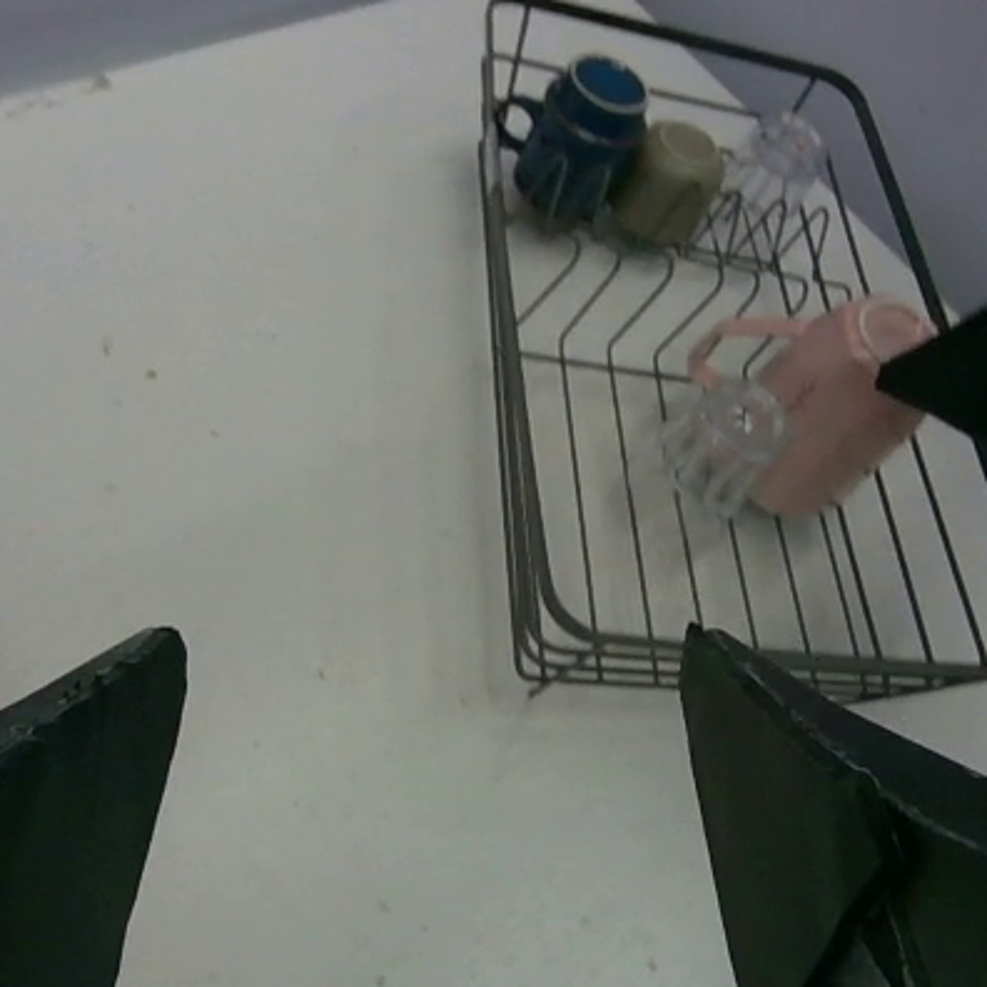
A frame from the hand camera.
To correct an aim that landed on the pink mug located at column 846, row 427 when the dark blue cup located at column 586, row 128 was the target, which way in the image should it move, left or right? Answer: left
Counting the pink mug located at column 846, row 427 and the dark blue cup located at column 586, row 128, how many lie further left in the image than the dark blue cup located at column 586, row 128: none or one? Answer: none
